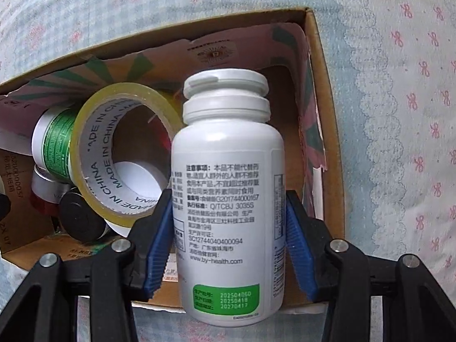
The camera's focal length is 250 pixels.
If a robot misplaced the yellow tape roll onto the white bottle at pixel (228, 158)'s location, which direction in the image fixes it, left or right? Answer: Left.
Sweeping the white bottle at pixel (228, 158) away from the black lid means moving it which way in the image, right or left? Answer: Right.
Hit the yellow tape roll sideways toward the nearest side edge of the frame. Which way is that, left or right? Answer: Left.
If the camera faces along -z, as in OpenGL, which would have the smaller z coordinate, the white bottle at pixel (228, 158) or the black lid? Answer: The black lid.
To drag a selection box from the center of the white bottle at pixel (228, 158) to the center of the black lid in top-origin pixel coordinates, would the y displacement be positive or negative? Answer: Positive.
